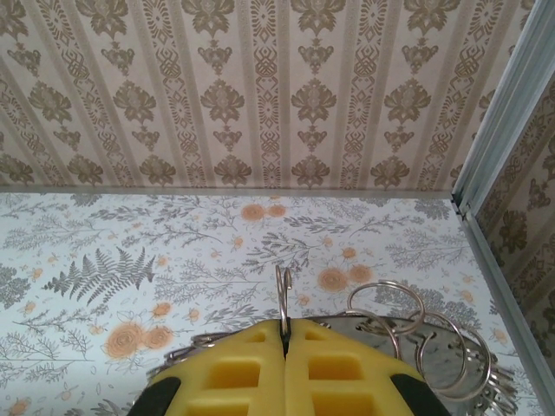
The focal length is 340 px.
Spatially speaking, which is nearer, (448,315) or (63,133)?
(448,315)

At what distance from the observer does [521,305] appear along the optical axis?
48.1 centimetres

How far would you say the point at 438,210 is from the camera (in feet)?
1.867

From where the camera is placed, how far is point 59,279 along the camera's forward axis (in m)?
0.489

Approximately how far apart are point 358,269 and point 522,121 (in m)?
0.316

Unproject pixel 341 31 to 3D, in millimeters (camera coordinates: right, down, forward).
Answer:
(82, -235, 449)

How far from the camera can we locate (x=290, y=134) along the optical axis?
0.563m

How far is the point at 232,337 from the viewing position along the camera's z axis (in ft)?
0.260

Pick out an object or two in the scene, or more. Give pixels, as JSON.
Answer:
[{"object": "keyring", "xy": [473, 369]}]

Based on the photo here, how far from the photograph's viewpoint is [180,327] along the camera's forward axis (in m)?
0.433

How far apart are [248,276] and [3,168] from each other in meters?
0.543

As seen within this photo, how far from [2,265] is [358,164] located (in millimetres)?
592

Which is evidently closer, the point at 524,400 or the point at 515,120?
the point at 524,400

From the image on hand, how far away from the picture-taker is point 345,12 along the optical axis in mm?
433

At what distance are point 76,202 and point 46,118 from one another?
0.491 feet

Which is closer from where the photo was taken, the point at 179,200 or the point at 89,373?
the point at 89,373

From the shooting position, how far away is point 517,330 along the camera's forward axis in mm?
419

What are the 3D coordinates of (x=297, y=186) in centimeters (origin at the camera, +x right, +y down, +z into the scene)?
(3.2, -4.0, 64.1)
